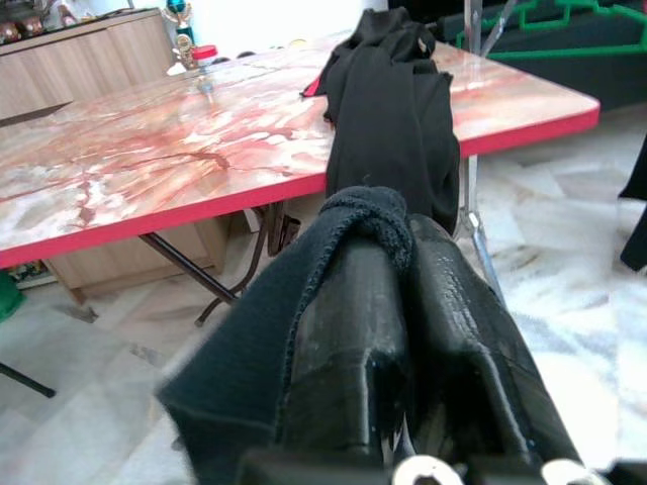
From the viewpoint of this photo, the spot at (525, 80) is 0.461m away.
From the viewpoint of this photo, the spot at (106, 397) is 1.127m away.
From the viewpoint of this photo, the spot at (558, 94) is 0.406m away.
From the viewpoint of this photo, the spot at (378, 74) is 0.409m away.
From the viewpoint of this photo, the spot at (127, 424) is 1.044m away.
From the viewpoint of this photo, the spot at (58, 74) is 1.111m away.
